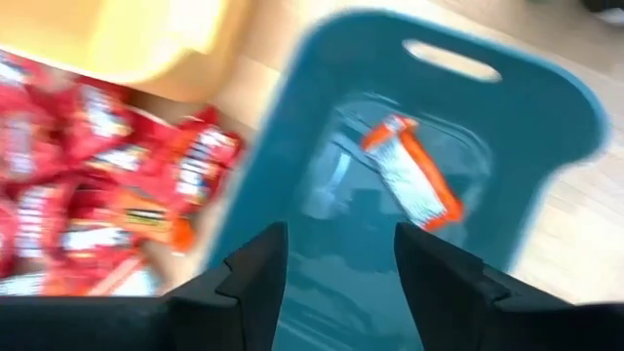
Can you tell how far the teal bin at [546, 117] is from the camera? Measure in centimetres. Tell me briefly.
Answer:
15.7 cm.
Checking: how far is point [138, 141] from my camera right now? Measure in centimetres. Tell me briefly.
Answer:
24.0 cm.
Distance of point [309, 300] from the lens? Measure in centimetres. Tell me briefly.
Answer:
Estimated at 22.1 cm.
Quick one: depth of point [322, 137]? Measure in centimetres. Tell me briefly.
Answer:
It's about 22.4 cm away.
